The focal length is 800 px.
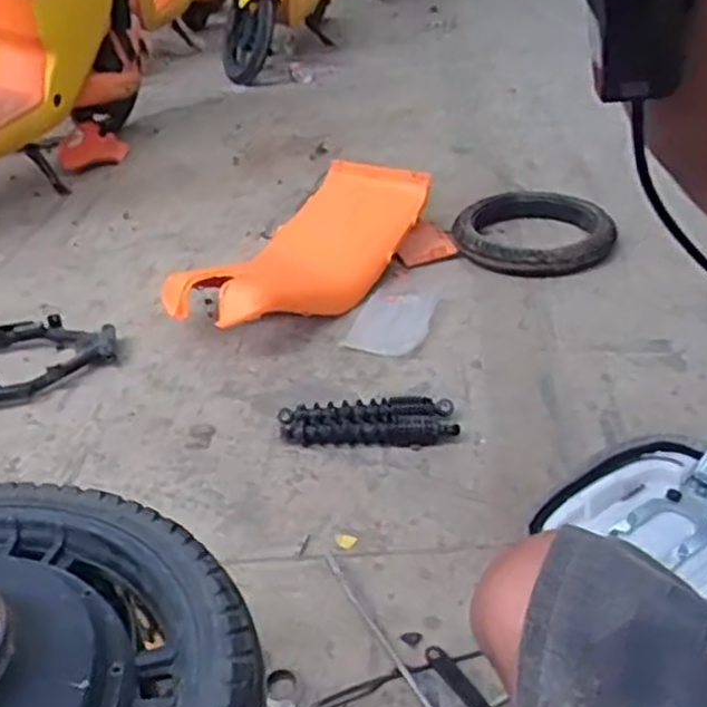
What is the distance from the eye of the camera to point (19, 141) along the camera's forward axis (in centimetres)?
229.6

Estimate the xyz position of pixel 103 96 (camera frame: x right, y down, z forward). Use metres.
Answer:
(-0.784, -0.804, 2.526)

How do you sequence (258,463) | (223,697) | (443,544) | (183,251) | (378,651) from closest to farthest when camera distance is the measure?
(223,697)
(378,651)
(443,544)
(258,463)
(183,251)

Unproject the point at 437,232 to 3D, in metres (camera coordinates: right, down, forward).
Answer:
(0.196, -0.281, 1.884)

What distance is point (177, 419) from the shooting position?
1.383 meters

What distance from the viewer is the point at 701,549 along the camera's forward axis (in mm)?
1053

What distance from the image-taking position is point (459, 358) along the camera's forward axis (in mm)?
1499

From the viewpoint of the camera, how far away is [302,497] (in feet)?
3.981

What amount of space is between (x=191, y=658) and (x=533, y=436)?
91.7 centimetres

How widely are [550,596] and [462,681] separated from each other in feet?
1.619

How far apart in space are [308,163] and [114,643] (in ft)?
6.861

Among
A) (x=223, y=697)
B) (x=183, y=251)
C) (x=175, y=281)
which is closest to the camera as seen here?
(x=223, y=697)

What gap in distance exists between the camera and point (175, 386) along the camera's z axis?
146.8cm

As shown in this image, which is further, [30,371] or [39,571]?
[30,371]

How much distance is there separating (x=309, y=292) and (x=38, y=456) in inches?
24.41

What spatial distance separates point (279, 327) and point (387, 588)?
0.659 m

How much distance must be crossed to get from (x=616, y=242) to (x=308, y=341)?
2.465 feet

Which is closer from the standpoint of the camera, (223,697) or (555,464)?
(223,697)

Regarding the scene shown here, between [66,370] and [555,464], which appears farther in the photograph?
[66,370]

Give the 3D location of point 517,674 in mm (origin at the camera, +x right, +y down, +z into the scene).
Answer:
(99, 193, 478)

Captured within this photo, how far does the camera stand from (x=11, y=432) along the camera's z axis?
138.1cm

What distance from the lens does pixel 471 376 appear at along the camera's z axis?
1.449m

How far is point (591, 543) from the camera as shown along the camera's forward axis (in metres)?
0.507
